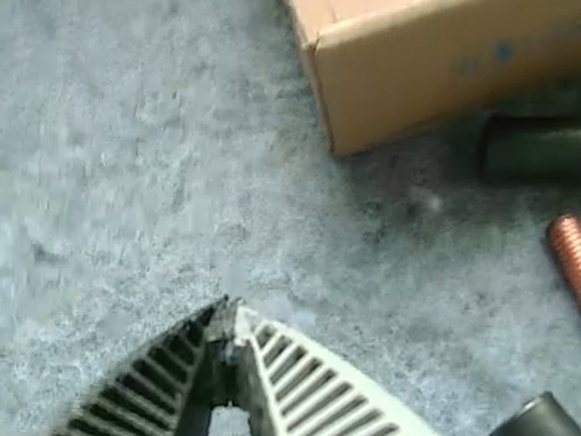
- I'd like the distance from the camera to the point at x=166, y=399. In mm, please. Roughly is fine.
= 100
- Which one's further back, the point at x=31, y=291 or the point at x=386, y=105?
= point at x=31, y=291
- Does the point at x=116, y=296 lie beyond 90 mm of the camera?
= Yes.
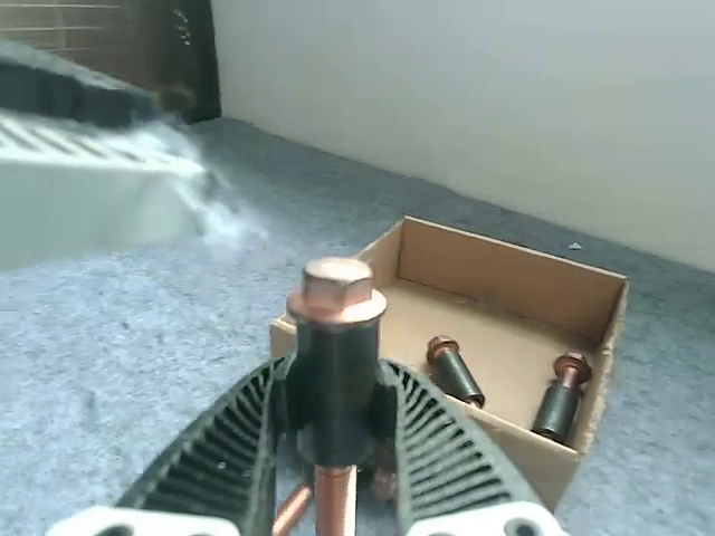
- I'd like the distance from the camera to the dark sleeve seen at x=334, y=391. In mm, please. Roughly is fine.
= 109
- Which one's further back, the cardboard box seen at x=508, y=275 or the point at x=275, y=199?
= point at x=275, y=199
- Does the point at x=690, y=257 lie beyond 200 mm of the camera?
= Yes.
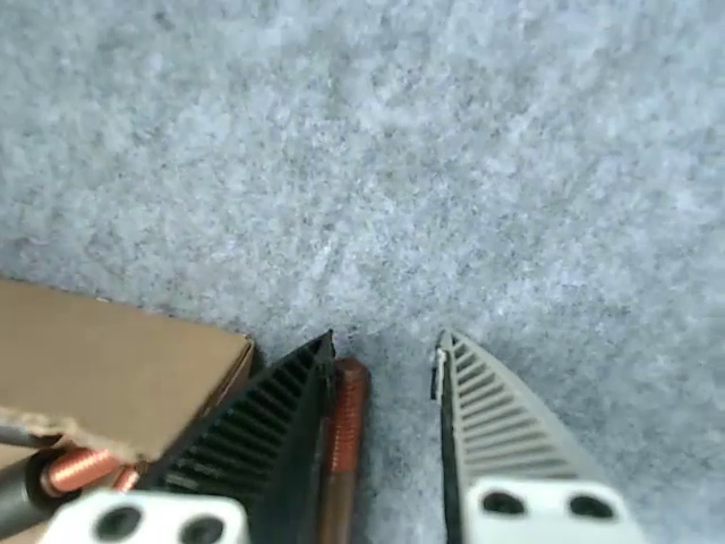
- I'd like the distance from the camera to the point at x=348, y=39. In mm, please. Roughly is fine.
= 102
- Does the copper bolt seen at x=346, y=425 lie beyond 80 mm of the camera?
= Yes.
